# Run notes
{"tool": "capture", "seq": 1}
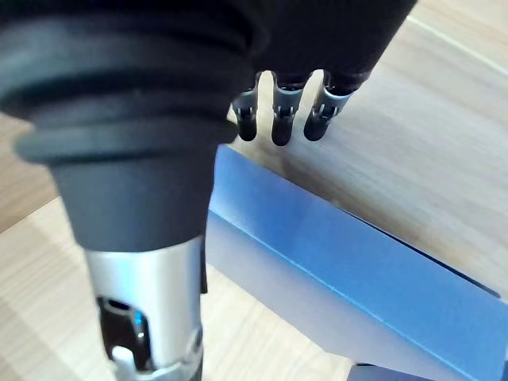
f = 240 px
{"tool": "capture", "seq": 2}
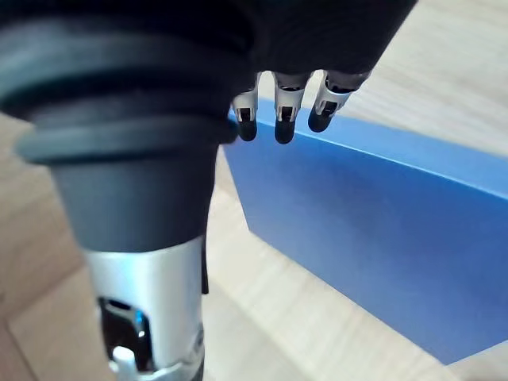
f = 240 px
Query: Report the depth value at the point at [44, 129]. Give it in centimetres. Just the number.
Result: 4.6
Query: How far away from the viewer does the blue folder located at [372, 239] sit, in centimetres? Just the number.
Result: 20.9
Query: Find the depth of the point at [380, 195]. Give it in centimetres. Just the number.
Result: 16.9
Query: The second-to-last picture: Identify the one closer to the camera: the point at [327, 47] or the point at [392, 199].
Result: point at [327, 47]
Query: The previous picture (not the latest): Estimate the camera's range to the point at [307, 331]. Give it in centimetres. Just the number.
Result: 20.6
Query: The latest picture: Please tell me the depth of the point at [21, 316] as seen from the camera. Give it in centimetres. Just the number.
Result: 35.8
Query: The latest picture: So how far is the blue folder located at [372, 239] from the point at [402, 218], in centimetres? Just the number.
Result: 4.4
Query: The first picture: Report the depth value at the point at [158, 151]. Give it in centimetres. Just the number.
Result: 5.2
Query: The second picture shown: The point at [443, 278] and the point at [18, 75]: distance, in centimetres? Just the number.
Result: 25.9
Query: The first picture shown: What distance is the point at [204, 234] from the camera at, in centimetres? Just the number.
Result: 7.1
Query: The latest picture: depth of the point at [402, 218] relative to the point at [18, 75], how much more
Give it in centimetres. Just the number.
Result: 12.8
